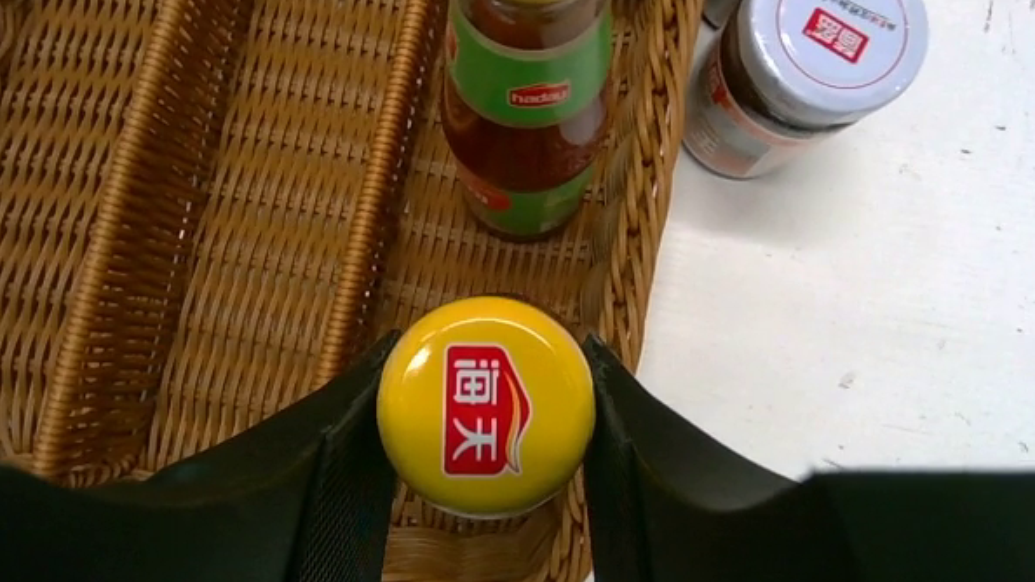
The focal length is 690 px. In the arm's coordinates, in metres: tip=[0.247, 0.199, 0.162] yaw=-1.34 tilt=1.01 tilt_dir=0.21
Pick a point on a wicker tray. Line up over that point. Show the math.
Wicker tray: at (215, 199)
Spot straight below the gripper: (494, 350)
Error right in the picture ≈ -0.120 m
Error up in the picture ≈ 0.064 m
Picture right, in the arm's axes = (cos(yaw), sin(yaw)) = (cos(-1.34), sin(-1.34)) = (0.229, -0.973)
Picture up, in the arm's axes = (-sin(yaw), cos(yaw)) = (0.973, 0.229)
Move = error right × picture right + error up × picture up = -0.120 × (0.229, -0.973) + 0.064 × (0.973, 0.229) = (0.035, 0.131) m
Target = tip + move = (0.247, 0.199) + (0.035, 0.131) = (0.282, 0.330) m
Length of the move = √(0.035² + 0.131²) = 0.136 m
Lined up to begin with (within 0.02 m)? 0.136 ≥ 0.02, so no
